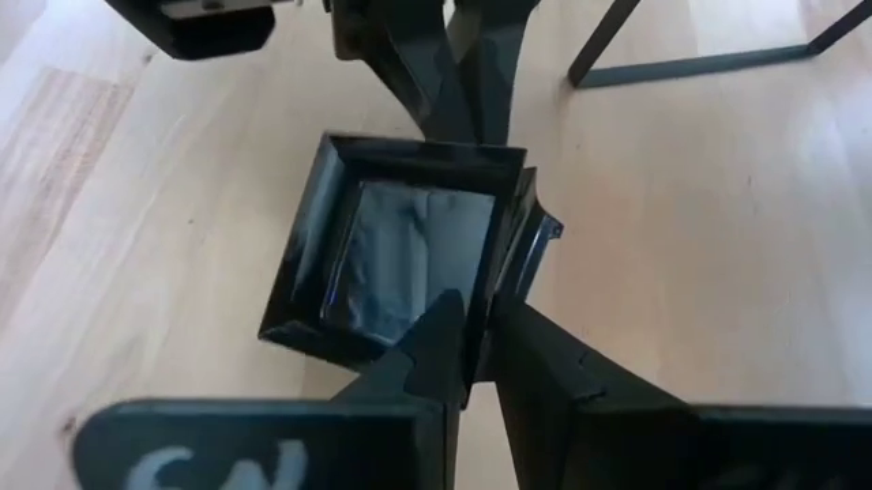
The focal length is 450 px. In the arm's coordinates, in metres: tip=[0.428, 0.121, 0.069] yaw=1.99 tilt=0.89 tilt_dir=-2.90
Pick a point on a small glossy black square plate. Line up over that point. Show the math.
Small glossy black square plate: pixel (395, 259)
Going straight down, the gripper lands at: (475, 321)
Offset right in the picture ≈ -0.020 m
Offset up in the picture ≈ 0.017 m
Picture right, in the arm's axes = (cos(yaw), sin(yaw)) = (cos(1.99), sin(1.99)) = (-0.407, 0.913)
Picture up, in the arm's axes = (-sin(yaw), cos(yaw)) = (-0.913, -0.407)
Move = offset right × picture right + offset up × picture up = -0.020 × (-0.407, 0.913) + 0.017 × (-0.913, -0.407) = (-0.007, -0.025) m
New position = tip + move = (0.428, 0.121) + (-0.007, -0.025) = (0.421, 0.096) m
Distance to move = √((-0.007)² + (-0.025)²) = 0.026 m
Already lined up (within 0.02 m)? 0.026 ≥ 0.02, so no
